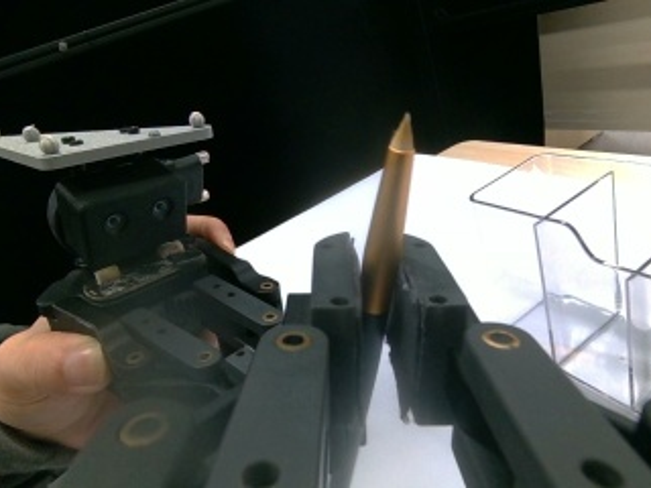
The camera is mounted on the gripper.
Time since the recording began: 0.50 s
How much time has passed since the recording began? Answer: 0.50 s have passed since the recording began.
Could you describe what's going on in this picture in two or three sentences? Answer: A dark gripper in the foreground holds a slim, pointed object with a gold-coloured tip above a white surface. To the left, a person's hands hold another dark gripper-like device with a pale plate carrying small round balls on top. A clear divided container sits on the right, and much of the background is black.
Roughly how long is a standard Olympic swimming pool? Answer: A standard Olympic swimming pool is 50 metres long.
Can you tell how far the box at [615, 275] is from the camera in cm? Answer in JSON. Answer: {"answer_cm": 17.7}
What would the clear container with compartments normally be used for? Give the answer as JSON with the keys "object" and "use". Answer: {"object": "clear divided container", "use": "holding and organising small items"}
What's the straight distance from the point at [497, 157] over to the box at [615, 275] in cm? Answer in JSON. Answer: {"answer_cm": 42.7}
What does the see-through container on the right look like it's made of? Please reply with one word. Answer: Plastic
